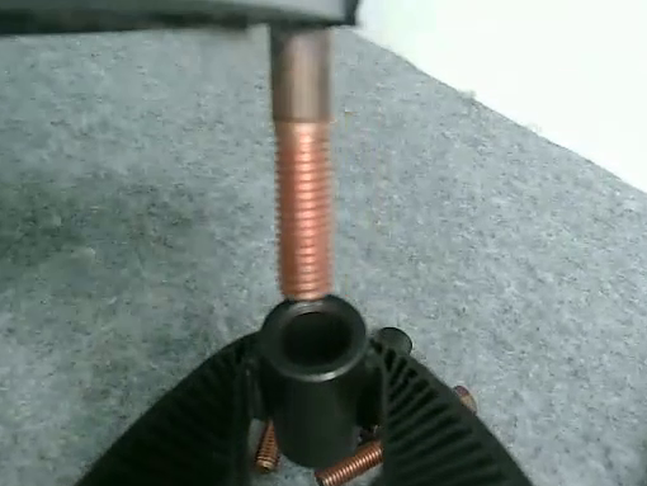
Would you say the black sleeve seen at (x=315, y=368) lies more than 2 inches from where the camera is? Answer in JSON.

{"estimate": true}

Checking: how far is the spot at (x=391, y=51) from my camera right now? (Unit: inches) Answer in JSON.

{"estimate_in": 21.0}

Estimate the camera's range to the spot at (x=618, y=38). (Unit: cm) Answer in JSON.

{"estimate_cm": 40.1}

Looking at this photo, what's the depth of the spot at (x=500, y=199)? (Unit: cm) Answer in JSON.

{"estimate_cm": 38.9}

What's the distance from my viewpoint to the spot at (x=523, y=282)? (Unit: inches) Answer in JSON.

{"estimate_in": 12.9}

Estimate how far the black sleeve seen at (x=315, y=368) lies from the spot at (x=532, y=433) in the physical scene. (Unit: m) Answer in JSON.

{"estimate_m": 0.187}

